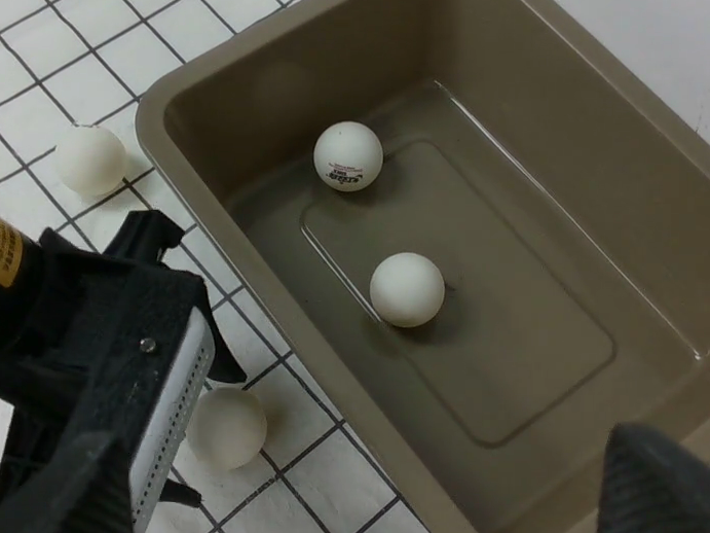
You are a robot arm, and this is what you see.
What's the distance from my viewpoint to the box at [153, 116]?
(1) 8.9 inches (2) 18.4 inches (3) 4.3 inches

2

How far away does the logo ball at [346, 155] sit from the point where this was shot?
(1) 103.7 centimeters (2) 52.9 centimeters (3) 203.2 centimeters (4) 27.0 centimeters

2

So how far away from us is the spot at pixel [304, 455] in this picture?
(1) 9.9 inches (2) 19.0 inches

2

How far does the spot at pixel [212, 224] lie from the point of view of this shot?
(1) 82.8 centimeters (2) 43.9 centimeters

2

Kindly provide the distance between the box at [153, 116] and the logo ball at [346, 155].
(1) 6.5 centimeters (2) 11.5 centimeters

2

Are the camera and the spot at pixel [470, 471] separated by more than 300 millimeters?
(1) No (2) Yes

2

